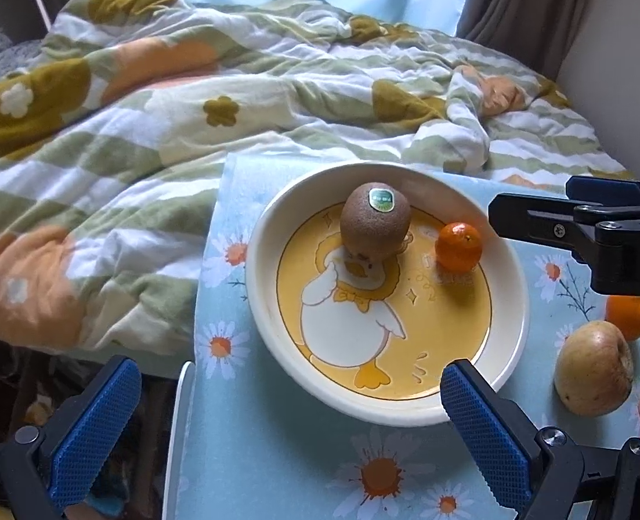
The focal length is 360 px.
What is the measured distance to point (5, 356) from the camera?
1.965 feet

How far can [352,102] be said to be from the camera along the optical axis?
65.1cm

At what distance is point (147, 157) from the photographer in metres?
0.536

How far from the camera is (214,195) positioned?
0.451 metres

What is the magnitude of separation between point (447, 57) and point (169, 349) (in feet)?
3.288

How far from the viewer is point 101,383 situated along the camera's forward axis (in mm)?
82

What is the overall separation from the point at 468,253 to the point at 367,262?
0.247ft

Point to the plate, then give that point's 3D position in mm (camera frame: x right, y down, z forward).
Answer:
(263,274), at (-36, 9, 226)

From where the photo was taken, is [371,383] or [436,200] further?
[436,200]

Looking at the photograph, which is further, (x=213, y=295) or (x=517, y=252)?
(x=517, y=252)

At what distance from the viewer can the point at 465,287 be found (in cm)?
25.9

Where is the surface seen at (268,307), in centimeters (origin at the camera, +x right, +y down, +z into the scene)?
(-3.1, 2.9, 21.4)

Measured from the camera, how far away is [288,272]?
9.71 inches

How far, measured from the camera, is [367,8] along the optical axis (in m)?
1.179

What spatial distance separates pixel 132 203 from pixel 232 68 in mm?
411

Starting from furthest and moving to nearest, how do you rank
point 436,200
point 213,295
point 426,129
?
point 426,129 → point 436,200 → point 213,295

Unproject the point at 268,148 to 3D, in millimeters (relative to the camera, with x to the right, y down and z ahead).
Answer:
(-86, -188, 581)

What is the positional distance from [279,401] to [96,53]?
2.403 ft
